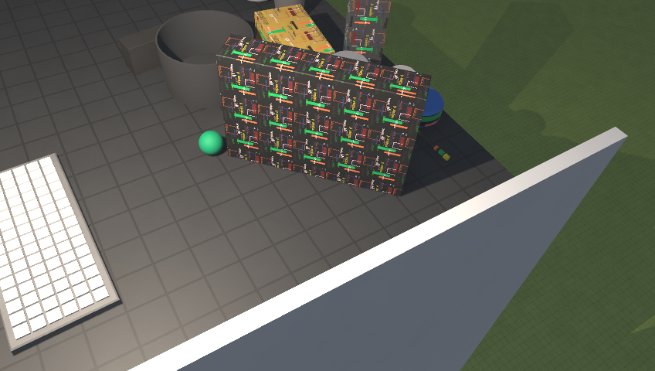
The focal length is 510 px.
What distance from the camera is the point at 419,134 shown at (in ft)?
2.945

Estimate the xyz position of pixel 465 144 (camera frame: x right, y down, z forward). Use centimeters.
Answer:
(24.4, -7.3, 89.8)

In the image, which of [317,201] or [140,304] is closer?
[140,304]

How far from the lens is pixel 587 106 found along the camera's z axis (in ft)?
8.034

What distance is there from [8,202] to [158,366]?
0.461 metres

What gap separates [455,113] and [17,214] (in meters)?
1.968

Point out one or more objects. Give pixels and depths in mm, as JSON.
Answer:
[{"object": "pot", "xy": [198, 48], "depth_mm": 1000}, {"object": "keyboard", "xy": [46, 256], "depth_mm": 682}, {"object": "pencil", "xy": [433, 145], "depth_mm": 879}, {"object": "box", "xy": [320, 113], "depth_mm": 721}]

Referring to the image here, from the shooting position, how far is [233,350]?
468 millimetres

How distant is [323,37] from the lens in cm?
91.1

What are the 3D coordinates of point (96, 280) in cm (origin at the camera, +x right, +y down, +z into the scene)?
(-30.2, 12.5, 66.4)

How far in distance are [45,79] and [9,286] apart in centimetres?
44.9

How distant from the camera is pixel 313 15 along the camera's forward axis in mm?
1135

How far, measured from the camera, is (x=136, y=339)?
2.081ft

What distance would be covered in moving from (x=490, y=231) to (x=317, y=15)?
2.300 ft

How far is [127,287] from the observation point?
68.0 cm

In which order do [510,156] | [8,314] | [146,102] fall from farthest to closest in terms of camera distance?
[510,156]
[146,102]
[8,314]

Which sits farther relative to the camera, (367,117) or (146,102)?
(146,102)

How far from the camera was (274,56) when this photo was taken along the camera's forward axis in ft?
2.284
